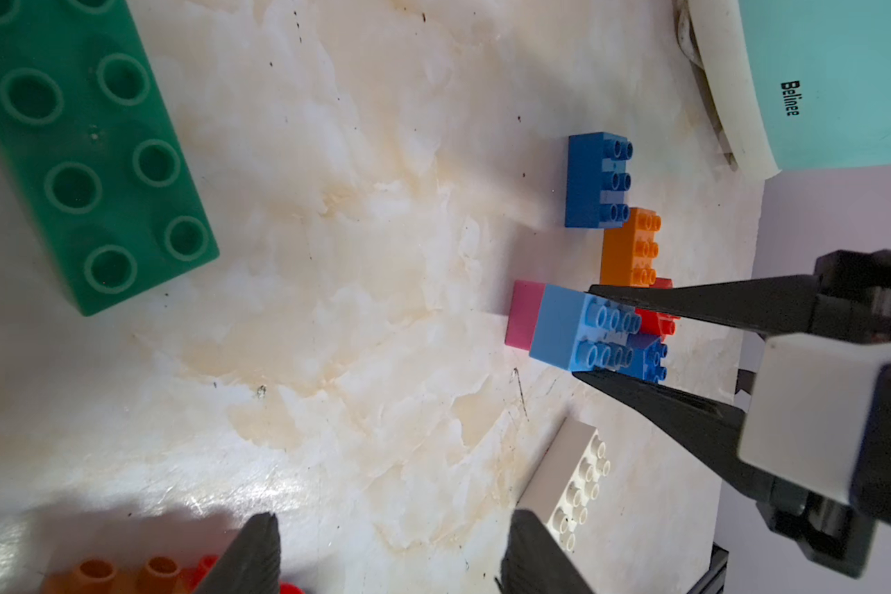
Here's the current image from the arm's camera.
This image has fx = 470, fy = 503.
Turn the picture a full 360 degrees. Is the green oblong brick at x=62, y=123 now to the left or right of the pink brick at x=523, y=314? Left
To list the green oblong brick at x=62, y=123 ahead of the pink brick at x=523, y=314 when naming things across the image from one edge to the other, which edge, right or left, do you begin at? Left
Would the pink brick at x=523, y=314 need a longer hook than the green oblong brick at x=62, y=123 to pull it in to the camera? Yes
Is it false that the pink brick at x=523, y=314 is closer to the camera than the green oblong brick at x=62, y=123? Yes
